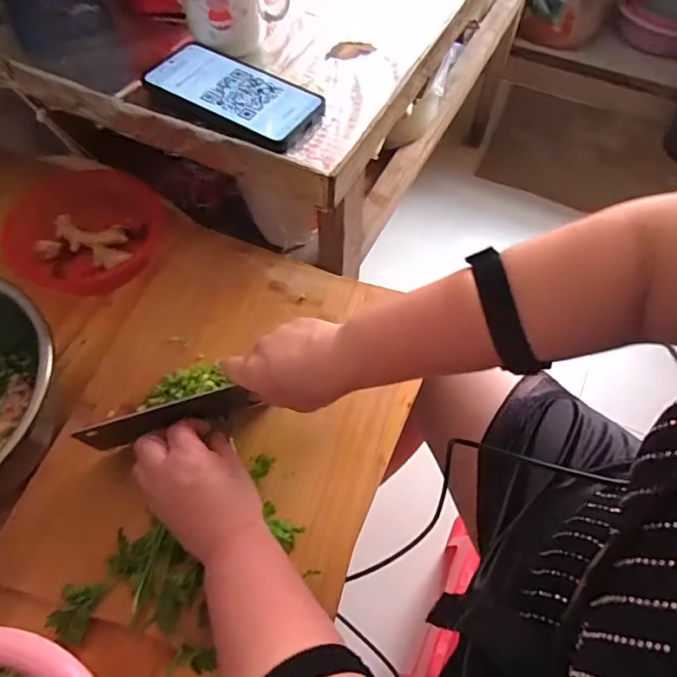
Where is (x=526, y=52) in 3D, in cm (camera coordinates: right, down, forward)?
(66.7, -101.5, 180.0)

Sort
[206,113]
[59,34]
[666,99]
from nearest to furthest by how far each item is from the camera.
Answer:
1. [206,113]
2. [59,34]
3. [666,99]

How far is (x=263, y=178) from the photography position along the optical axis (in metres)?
0.465

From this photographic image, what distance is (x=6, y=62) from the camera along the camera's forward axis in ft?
1.661

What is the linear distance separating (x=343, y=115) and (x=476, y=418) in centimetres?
33.9

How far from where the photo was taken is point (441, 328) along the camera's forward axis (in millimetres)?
353

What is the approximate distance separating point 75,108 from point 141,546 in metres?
0.423

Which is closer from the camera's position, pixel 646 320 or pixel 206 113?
pixel 646 320

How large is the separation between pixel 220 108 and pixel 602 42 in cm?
179.2

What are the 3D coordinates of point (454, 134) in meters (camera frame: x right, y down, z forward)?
(0.357, -0.627, 1.562)

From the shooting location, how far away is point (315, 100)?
46.6 centimetres

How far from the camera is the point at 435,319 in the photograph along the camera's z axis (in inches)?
13.90

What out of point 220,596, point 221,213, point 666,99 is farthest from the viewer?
point 666,99

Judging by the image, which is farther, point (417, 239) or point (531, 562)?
point (417, 239)

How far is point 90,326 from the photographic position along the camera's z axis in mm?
566

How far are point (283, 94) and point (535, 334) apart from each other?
314 mm

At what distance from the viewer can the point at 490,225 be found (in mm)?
1468

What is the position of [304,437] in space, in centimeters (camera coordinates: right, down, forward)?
(-3.3, 9.7, 49.3)

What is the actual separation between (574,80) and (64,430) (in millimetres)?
1929

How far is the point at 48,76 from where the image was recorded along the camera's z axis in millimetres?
499

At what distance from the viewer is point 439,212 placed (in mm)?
1448

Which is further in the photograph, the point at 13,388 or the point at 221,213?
the point at 221,213

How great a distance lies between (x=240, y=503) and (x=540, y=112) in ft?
6.230
